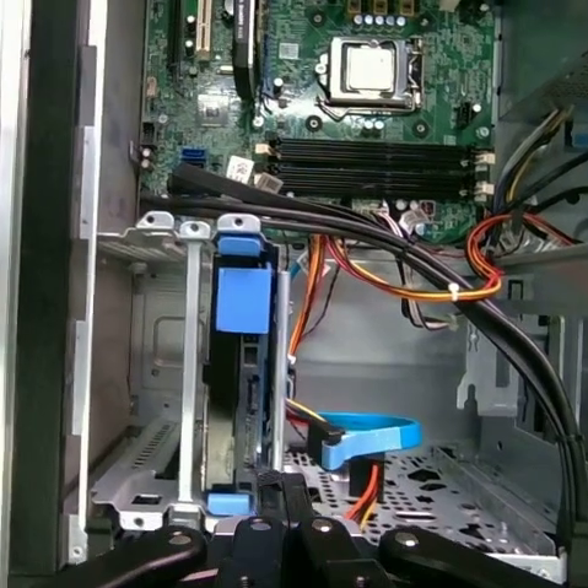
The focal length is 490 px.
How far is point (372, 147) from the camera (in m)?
0.330
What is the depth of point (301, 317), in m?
0.282
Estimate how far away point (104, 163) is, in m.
0.278
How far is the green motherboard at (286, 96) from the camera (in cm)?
34.1
